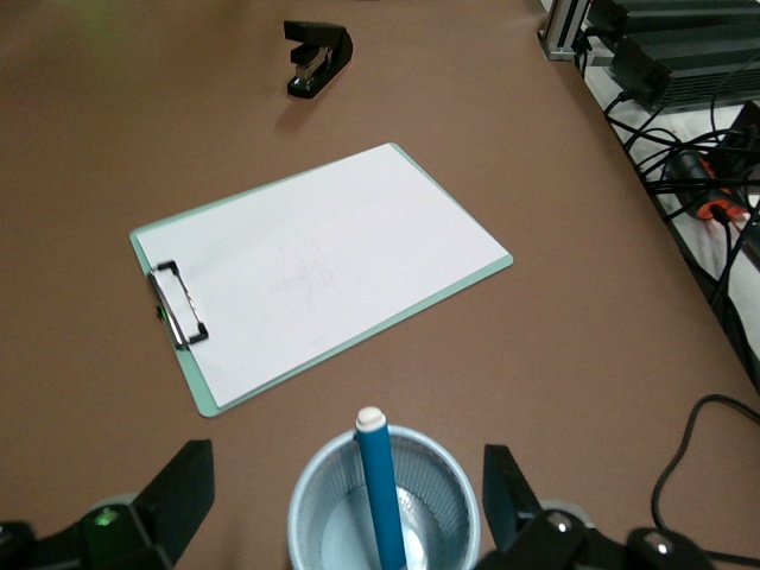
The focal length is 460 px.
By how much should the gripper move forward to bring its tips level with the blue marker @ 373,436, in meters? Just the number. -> 0.054
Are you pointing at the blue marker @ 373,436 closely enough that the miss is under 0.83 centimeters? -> no
